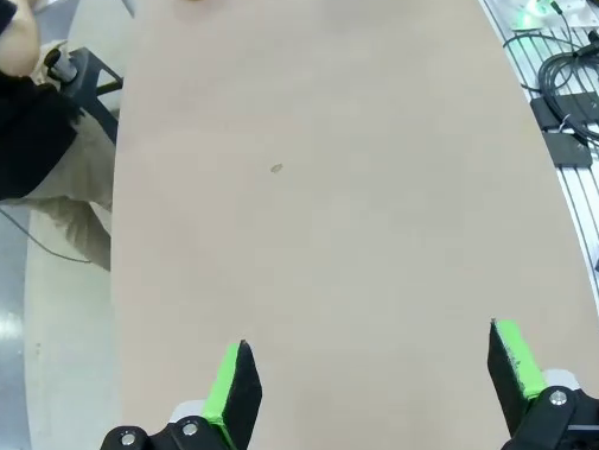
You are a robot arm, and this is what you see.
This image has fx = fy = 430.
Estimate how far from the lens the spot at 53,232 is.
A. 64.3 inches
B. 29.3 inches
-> A.
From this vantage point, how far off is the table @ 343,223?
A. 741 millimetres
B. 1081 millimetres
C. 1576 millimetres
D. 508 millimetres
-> D.
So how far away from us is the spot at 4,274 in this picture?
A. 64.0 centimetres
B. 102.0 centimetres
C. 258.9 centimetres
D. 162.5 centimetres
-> D.
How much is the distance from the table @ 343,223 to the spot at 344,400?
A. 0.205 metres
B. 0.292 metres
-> A.
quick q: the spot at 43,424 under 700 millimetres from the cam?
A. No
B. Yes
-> A.
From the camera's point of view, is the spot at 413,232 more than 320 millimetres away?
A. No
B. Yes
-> B.
